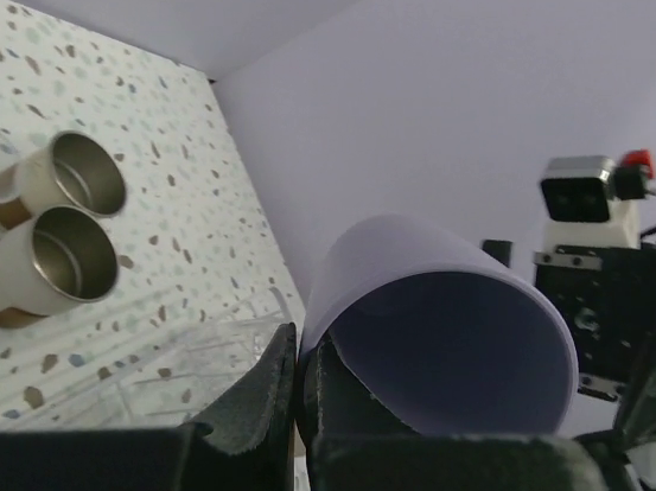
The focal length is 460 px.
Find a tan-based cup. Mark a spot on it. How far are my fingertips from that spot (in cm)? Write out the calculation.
Where the fingertips would meet: at (309, 329), depth: about 14.8 cm
Tan-based cup: at (1, 284), depth: about 31.9 cm
Forward = object depth - fingertip depth = 31.9 - 14.8 = 17.1 cm
Right of the fingertips: about -22.5 cm
Down from the fingertips: about -0.3 cm
Straight-line distance = sqrt(forward^2 + right^2 + down^2) = sqrt(17.1^2 + (-22.5)^2 + (-0.3)^2) = 28.3 cm
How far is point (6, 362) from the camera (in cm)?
34.6
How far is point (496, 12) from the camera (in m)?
0.783
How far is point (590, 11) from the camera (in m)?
0.746
